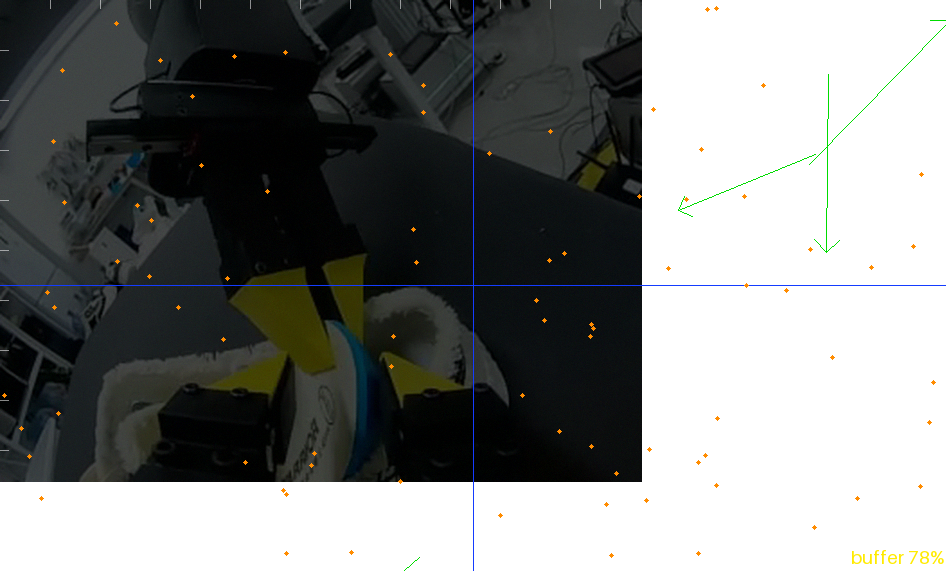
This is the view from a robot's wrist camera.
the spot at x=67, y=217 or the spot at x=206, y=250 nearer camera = spot at x=206, y=250
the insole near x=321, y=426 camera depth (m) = 0.1
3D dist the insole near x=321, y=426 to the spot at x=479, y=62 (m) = 1.9
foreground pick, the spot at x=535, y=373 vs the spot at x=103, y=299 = spot at x=535, y=373
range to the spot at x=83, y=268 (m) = 3.7
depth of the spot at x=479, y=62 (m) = 1.5
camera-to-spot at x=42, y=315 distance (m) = 3.0
